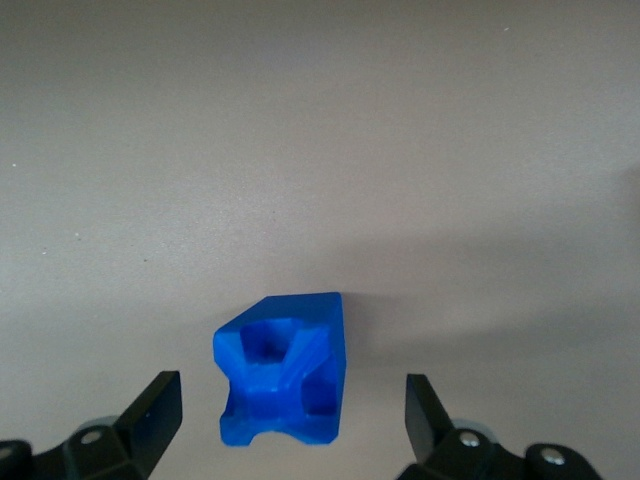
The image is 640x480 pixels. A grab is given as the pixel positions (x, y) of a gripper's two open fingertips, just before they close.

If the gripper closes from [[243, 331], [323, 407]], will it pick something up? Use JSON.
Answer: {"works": false, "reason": "too_narrow"}

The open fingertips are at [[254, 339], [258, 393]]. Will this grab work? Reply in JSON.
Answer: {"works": false, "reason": "too_narrow"}

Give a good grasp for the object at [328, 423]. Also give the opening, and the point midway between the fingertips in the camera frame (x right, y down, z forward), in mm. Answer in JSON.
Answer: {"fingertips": [[206, 373], [364, 361]], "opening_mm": 69, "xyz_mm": [-18, 55, 165]}

